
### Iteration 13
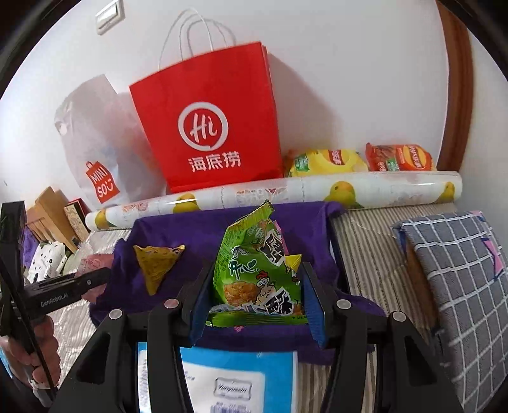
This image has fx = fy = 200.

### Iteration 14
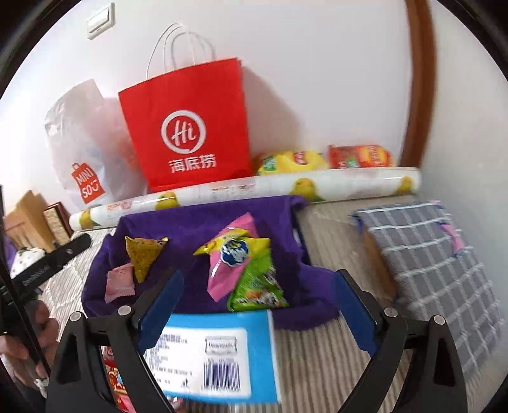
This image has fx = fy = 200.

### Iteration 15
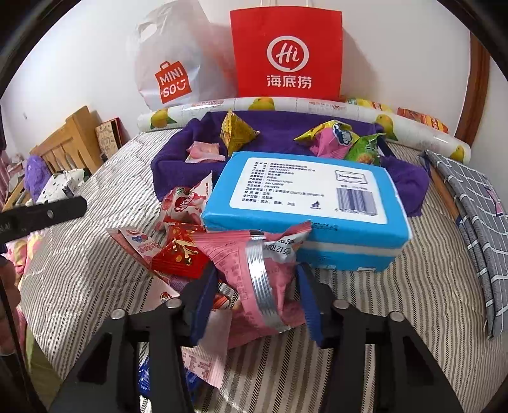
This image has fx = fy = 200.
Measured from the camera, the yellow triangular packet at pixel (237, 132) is 27 centimetres away.
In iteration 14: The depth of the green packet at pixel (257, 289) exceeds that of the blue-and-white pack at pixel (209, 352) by 5 centimetres.
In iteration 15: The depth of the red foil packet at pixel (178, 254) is 14 centimetres.
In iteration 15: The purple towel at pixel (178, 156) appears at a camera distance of 25 centimetres.
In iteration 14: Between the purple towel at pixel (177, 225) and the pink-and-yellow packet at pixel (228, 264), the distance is 16 centimetres.
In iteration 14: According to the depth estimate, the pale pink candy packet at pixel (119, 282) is 22 centimetres from the camera.
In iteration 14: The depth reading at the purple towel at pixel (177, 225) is 33 centimetres.
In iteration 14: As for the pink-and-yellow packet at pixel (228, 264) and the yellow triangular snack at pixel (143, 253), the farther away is the yellow triangular snack.
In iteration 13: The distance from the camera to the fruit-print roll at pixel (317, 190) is 28 centimetres.
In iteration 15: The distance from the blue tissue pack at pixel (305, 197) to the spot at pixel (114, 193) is 30 centimetres.
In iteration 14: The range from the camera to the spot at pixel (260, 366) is 12 centimetres.
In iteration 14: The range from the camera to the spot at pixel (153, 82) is 24 centimetres.
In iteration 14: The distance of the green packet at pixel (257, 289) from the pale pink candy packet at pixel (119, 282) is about 21 centimetres.
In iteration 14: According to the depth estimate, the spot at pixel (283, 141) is 45 centimetres from the camera.
